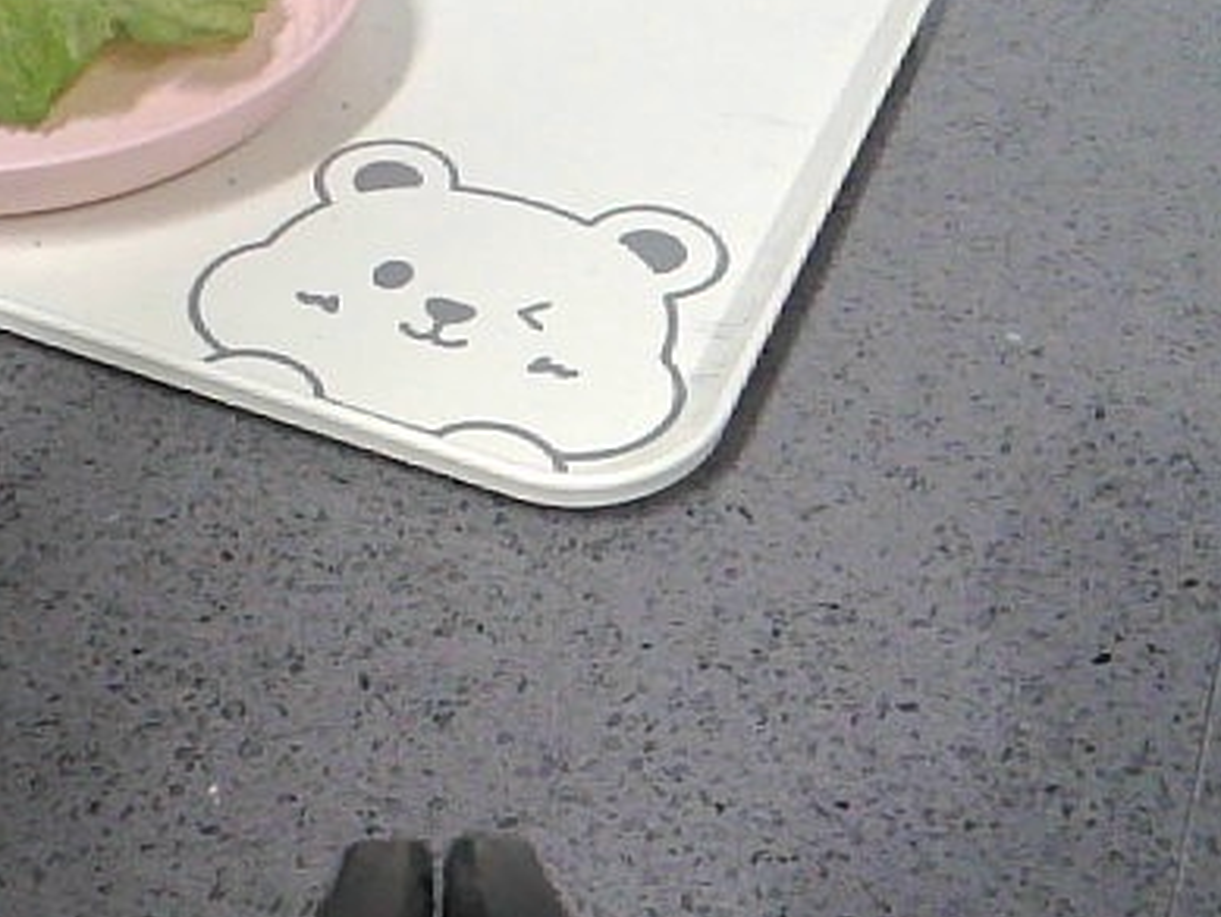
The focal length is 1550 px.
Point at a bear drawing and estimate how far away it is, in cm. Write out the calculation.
Location: (494, 318)
Endpoints: (266, 239), (673, 358)
Apparent span = √((673 - 266)² + (358 - 239)²) = 424 px
Physical span ≈ 10.1 cm
Depth = focal length · physical span / apparent span = 1550 · 10.1 / 424 = 36.9 cm
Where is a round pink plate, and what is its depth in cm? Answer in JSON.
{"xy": [145, 114], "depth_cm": 39.7}
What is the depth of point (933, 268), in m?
0.36
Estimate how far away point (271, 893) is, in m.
0.25
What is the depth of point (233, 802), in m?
0.26
